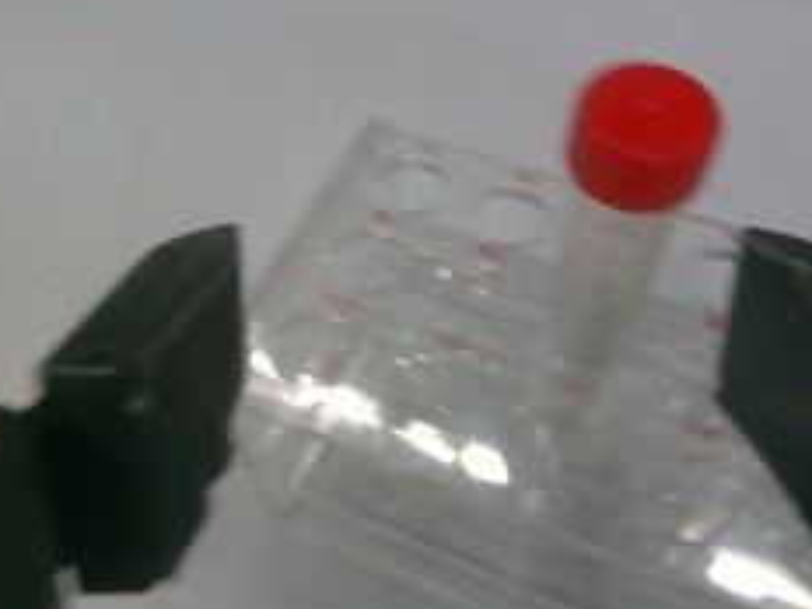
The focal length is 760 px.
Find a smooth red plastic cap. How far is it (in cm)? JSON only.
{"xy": [642, 131], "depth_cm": 10.3}
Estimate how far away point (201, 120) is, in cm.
29.5
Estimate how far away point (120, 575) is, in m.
0.070
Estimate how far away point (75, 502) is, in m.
0.068
